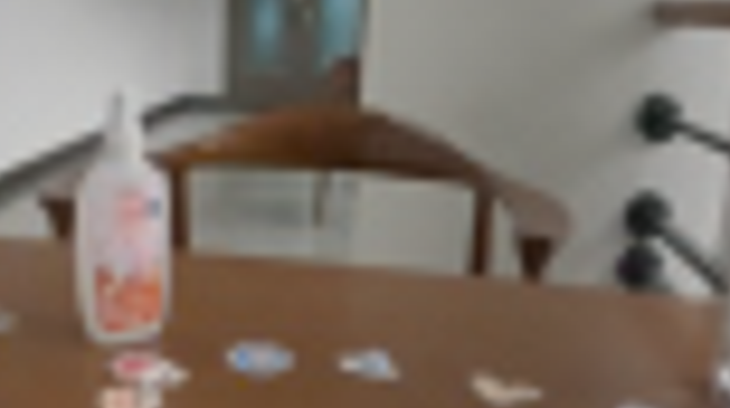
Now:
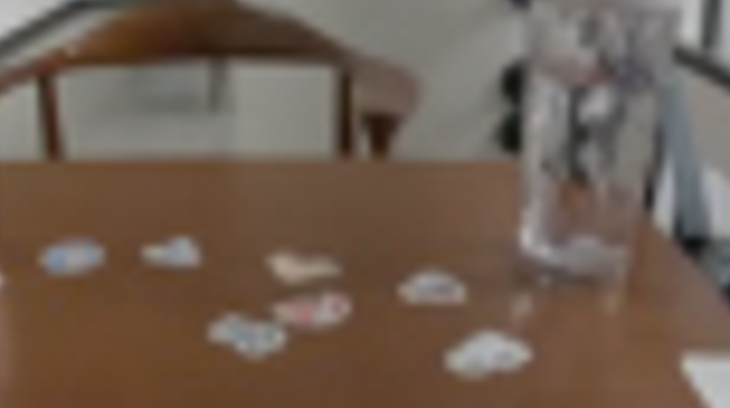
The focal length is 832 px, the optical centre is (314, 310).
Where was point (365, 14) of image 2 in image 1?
[495, 137]
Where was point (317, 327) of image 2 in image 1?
out of view
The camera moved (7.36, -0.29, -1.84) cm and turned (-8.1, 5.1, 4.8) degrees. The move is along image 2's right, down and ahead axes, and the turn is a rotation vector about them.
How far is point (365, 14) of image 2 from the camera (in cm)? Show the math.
Same point in image 1: (495, 137)
Lens distortion: too large to triangulate
Depth by eye ≈ 148.0 cm
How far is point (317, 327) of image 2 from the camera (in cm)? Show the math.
Same point in image 1: out of view, so can't triangulate
Depth by eye ≈ 42.9 cm
